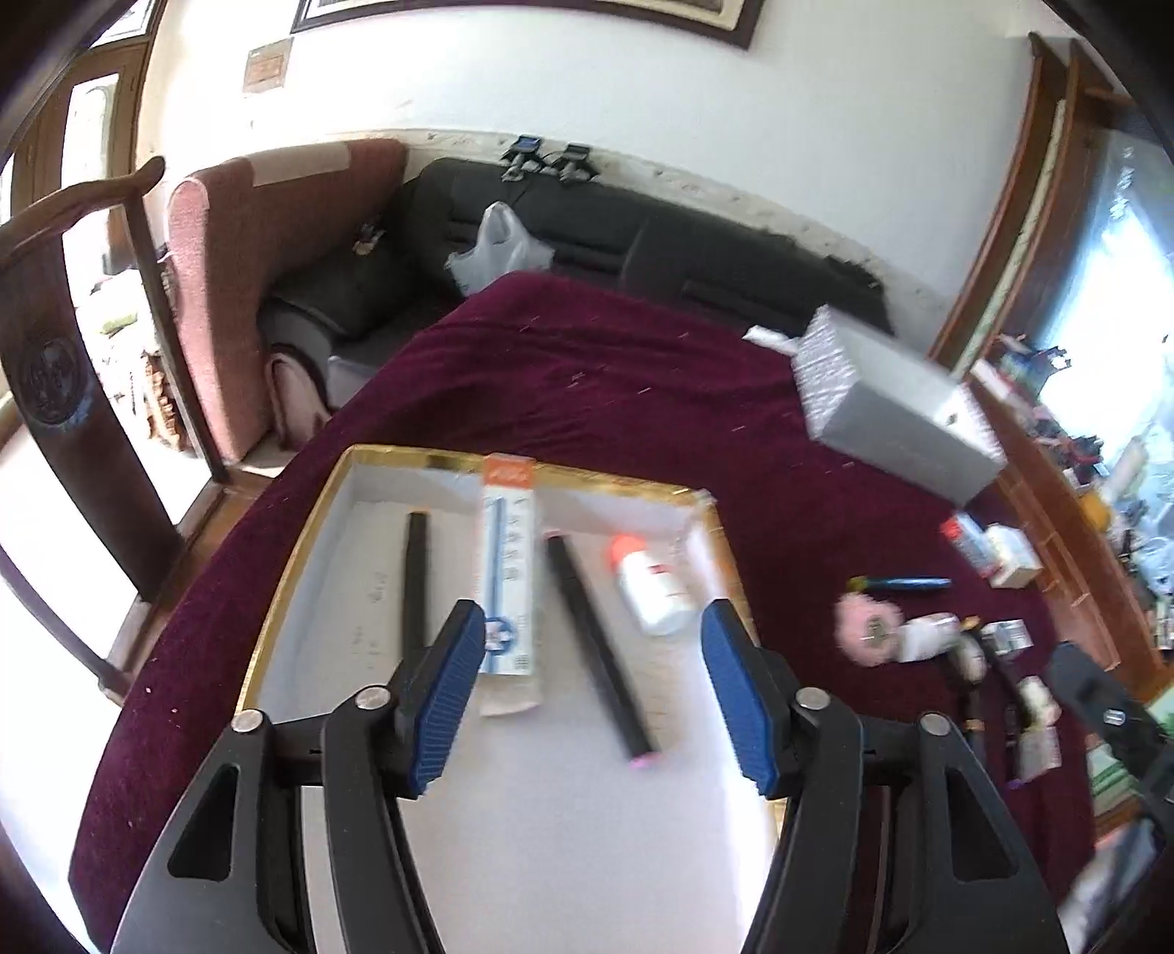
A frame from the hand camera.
width across the white bottle @ (658, 597) (inches): 1.2
lens-to-grey box @ (878, 402) distance (inches): 16.1
nearest to cam (the pink puff|the maroon cloth): pink puff
distance camera to the white bottle @ (658, 597) (inches): 9.9
